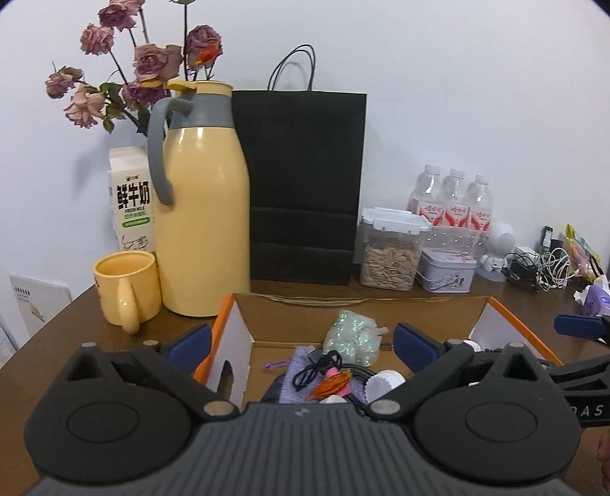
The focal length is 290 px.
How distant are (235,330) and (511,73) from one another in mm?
787

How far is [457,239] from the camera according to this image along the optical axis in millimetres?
535

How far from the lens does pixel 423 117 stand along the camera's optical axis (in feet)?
1.649

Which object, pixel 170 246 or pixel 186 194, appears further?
pixel 170 246

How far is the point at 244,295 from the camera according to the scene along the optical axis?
0.978 feet

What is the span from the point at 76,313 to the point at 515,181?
92.7cm

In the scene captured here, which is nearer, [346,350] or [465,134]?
[346,350]

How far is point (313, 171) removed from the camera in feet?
1.457

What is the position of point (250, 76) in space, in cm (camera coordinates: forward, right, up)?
(48.3, -10.7, 35.9)

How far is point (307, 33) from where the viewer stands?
0.448 m

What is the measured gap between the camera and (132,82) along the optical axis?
0.304m

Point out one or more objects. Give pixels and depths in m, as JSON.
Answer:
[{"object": "milk carton", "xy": [131, 198], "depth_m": 0.399}, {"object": "thermos jug", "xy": [206, 213], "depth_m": 0.329}]

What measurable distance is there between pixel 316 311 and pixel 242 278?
0.141 meters

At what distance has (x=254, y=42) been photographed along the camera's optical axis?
45.6 cm

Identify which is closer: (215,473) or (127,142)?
(215,473)

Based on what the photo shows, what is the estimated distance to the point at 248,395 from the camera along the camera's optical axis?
24.8 centimetres

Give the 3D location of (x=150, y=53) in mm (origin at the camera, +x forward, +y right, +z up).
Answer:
(280, -213, 282)

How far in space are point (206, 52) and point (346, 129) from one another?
9.54 inches
